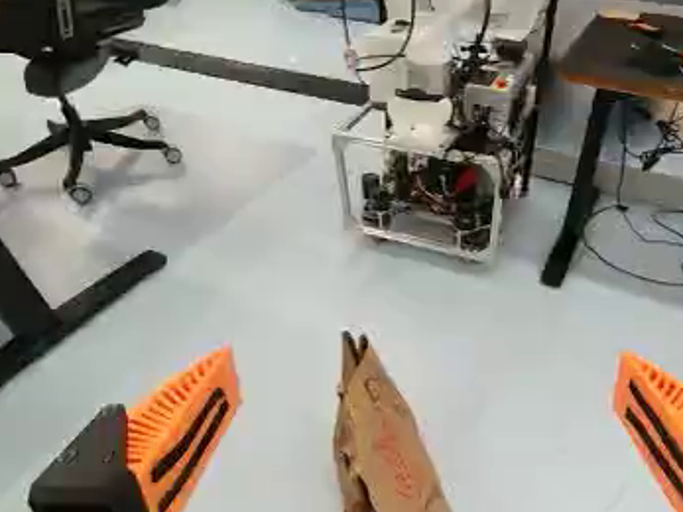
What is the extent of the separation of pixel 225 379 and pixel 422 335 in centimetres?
112.6

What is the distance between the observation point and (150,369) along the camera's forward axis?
1.295 meters

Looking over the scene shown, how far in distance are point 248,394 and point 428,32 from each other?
985 mm

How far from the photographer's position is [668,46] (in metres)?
1.055

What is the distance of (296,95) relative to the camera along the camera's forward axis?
2.610 meters

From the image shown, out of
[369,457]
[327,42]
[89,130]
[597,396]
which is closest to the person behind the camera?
[369,457]

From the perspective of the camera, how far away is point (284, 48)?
127.01 inches

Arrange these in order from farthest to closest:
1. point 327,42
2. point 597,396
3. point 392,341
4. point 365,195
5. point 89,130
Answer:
1. point 327,42
2. point 89,130
3. point 365,195
4. point 392,341
5. point 597,396

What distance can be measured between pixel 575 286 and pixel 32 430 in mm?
1435

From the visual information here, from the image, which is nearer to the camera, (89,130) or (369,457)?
(369,457)

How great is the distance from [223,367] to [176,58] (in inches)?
134.73

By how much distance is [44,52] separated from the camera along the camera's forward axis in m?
1.912

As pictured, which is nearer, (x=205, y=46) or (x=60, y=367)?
(x=60, y=367)

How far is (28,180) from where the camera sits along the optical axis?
2.159 meters

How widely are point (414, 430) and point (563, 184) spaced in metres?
1.221

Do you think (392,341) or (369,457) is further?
(392,341)

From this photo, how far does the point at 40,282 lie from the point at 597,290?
1701mm

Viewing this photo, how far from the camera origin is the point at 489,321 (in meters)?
1.264

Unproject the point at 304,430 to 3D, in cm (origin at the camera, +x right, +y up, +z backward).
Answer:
(-8.2, -39.8, -109.9)

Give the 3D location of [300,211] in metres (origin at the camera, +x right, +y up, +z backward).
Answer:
(-0.142, 0.161, -1.766)

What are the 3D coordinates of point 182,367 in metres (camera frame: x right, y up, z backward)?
(-0.397, -0.284, -1.287)

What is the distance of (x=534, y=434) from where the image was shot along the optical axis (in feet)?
3.287

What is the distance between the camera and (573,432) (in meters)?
0.986
